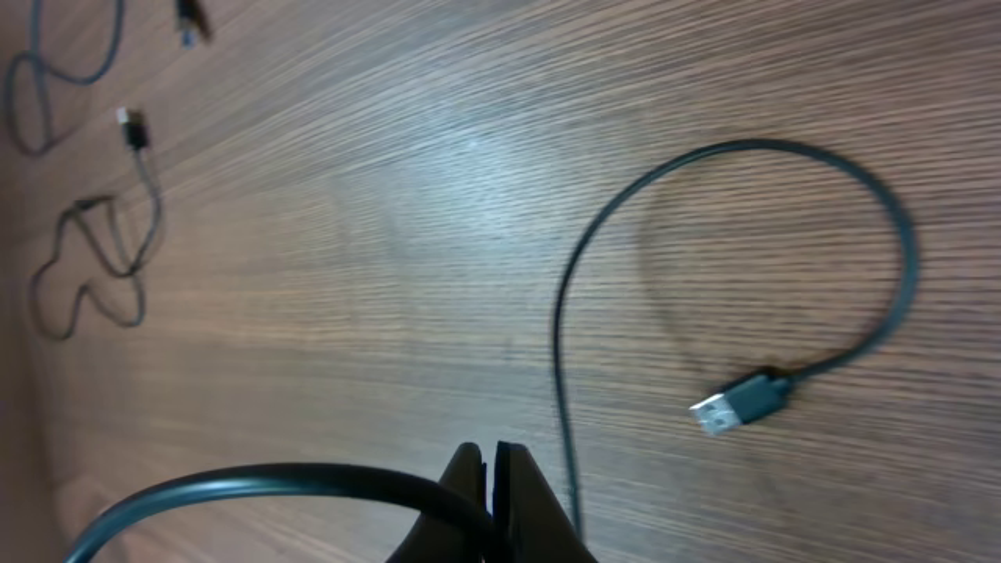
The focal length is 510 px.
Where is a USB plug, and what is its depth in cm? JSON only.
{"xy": [748, 399], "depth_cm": 17.6}
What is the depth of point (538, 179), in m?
0.213
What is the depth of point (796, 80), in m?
0.159
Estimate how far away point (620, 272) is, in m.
0.199
